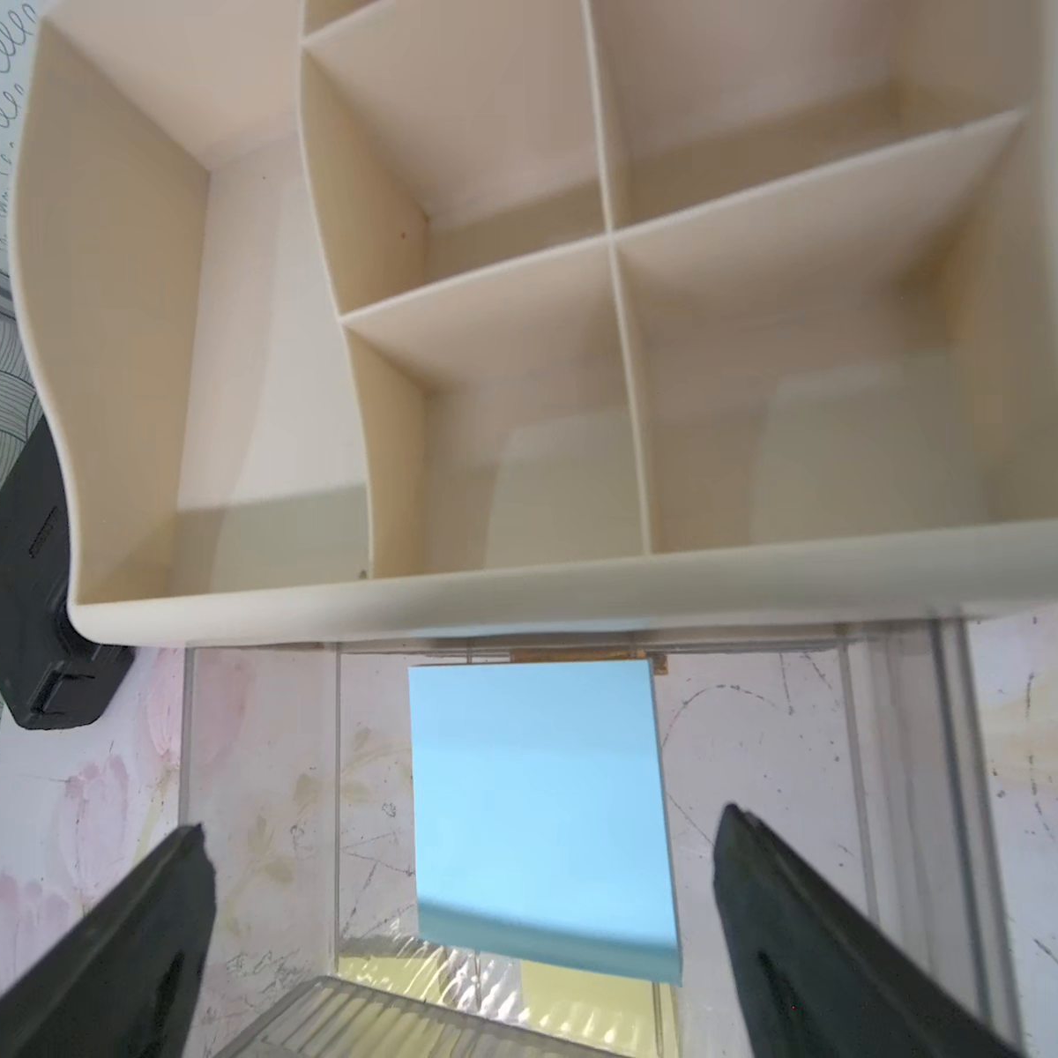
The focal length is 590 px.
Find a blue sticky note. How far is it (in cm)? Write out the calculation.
Position in the image: (540, 806)
Edges: (415, 830), (666, 820)
Size in pixels = √((666 - 415)² + (830 - 820)²) = 251 px
Physical size ≈ 7.5 cm
Depth = focal length · physical size / size in pixels = 590 · 7.5 / 251 = 17.6 cm
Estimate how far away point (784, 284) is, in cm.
10.3
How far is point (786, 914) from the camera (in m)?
0.076
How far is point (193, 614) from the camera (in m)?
0.132
